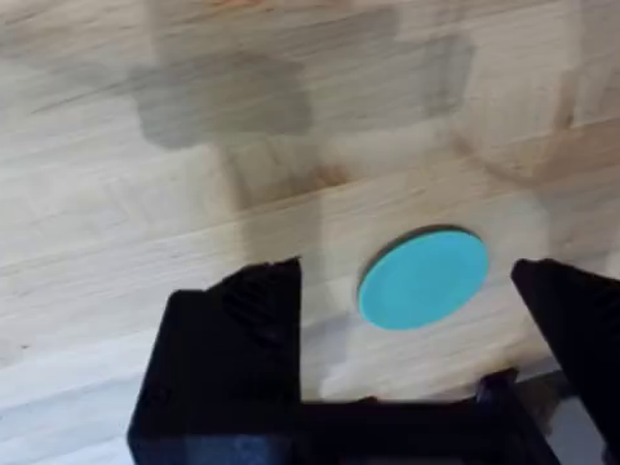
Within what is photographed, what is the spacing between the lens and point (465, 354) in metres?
0.509

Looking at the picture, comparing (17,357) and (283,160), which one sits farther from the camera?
(17,357)

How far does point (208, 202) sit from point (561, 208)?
0.289 m

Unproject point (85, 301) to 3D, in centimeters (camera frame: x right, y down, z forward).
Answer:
(-15.7, 4.8, 32.6)

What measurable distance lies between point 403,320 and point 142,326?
225 mm

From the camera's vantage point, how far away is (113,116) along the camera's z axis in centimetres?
24.8

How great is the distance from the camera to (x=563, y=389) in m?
0.570

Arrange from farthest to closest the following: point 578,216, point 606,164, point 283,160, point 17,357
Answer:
1. point 578,216
2. point 606,164
3. point 17,357
4. point 283,160

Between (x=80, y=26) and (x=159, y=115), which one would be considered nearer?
(x=80, y=26)

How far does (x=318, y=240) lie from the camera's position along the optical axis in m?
0.347

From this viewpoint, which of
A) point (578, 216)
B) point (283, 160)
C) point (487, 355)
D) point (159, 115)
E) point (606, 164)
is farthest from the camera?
point (487, 355)

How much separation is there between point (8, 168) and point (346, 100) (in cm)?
19.1

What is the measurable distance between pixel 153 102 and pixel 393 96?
13.8cm

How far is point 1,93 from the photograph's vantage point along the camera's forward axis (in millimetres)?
226

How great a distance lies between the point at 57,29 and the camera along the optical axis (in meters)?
0.215

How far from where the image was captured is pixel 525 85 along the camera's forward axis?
304 millimetres

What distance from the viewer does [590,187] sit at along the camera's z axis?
0.386m

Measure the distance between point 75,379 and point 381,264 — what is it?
10.35 inches

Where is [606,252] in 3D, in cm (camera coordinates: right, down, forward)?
(28.3, 1.9, 45.4)

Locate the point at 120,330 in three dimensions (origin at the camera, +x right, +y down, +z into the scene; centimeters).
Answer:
(-14.3, 7.4, 35.3)

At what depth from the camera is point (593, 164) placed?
37.0cm

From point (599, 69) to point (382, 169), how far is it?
15.3cm

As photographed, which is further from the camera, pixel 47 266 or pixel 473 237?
pixel 473 237
